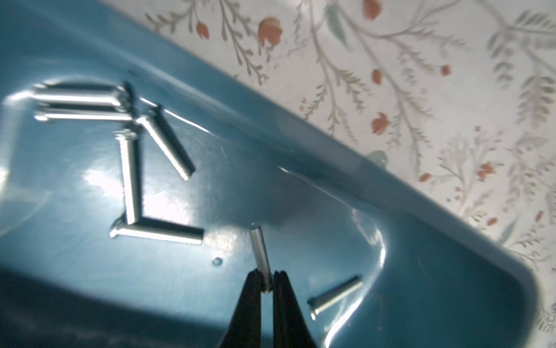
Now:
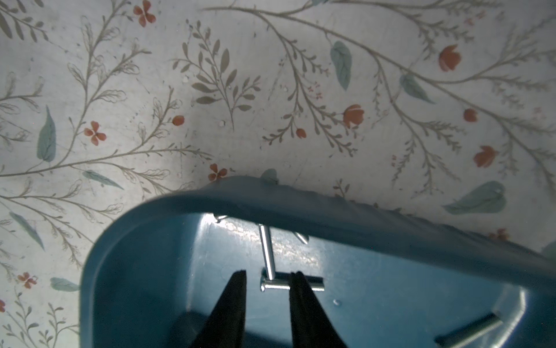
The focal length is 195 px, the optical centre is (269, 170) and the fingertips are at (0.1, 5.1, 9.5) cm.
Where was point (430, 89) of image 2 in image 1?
[350, 33]
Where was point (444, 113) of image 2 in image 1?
[357, 66]
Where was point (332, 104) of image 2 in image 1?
[247, 7]
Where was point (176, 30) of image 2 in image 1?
out of view
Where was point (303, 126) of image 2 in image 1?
[207, 21]
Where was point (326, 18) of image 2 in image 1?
out of view
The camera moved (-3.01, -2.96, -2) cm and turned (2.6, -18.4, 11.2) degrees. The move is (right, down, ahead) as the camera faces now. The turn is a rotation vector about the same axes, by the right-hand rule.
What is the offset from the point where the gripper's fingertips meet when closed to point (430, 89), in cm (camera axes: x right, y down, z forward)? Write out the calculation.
In image 1: (350, 33)
Lens distortion: small
Without the rotation = (350, 33) rotated by (-2.6, 18.4, -11.2) degrees = (398, 1)
Disparity in y = 1 - 89 = -88 px
Pixels from centre = 1 - 170 = -169 px
Depth = (focal length * move down - pixels from centre * move ahead) / disparity = (195 * (-2.96) - (-169) * (-2)) / (-88) = (-577.2 - 338) / (-88) = -915.2 / (-88) = 10.4 cm
Right of the camera: about 8.6 cm
Down from the camera: about -4.0 cm
Offset = (right, down, depth) - fingertips = (8.6, -4.0, 10.4) - (0.1, 5.1, 9.5) = (8.5, -9.1, 0.9) cm
Between the fingers? no
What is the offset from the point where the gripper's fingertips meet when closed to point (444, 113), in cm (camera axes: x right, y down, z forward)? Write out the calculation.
In image 1: (357, 66)
Lens distortion: small
Without the rotation = (357, 66) rotated by (-2.6, 18.4, -11.2) degrees = (416, 32)
Disparity in y = 32 - 113 = -81 px
Pixels from centre = 32 - 170 = -138 px
Depth = (focal length * move down - pixels from centre * move ahead) / disparity = (195 * (-2.96) - (-138) * (-2)) / (-81) = (-577.2 - 276) / (-81) = -853.2 / (-81) = 10.5 cm
Right of the camera: about 9.5 cm
Down from the camera: about -2.8 cm
Offset = (right, down, depth) - fingertips = (9.5, -2.8, 10.5) - (0.1, 5.1, 9.5) = (9.4, -7.9, 1.0) cm
Between the fingers? no
